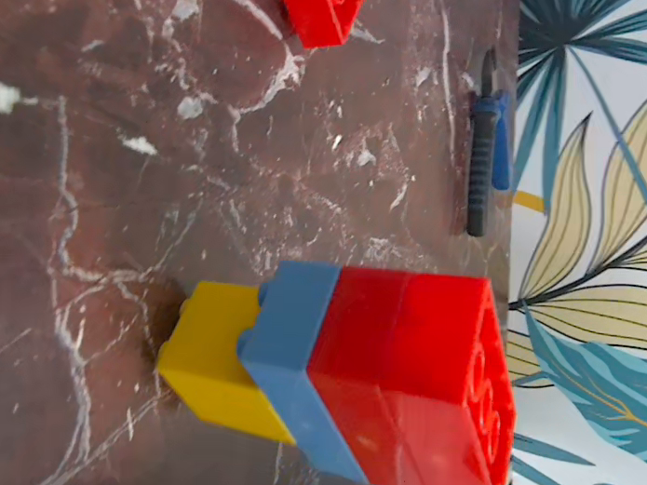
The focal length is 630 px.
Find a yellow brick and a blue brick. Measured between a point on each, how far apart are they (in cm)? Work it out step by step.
Yellow brick: pixel (200, 369), depth ~ 18.6 cm
Blue brick: pixel (299, 291), depth ~ 17.0 cm
Offset across the image ~ 3.7 cm
Depth offset = 18.6 - 17.0 = 1.6 cm
Distance = sqrt(offset across the image**2 + depth offset**2) = sqrt(3.7**2 + 1.6**2) = 4.0 cm
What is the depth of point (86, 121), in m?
0.172
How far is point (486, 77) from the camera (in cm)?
53.5
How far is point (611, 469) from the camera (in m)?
0.725
